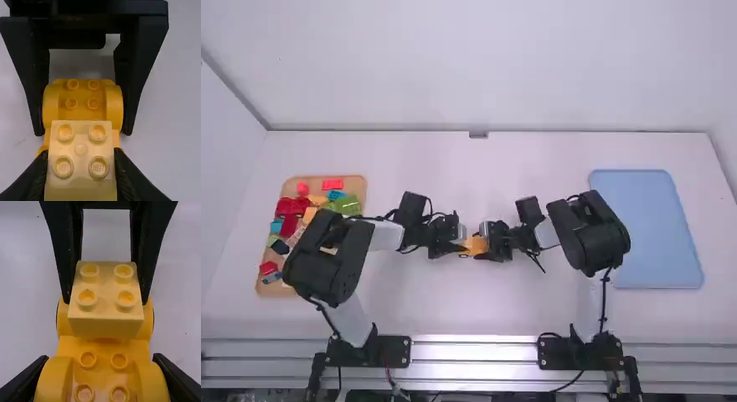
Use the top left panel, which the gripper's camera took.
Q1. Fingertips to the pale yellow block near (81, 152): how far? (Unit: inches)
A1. 0.5 in

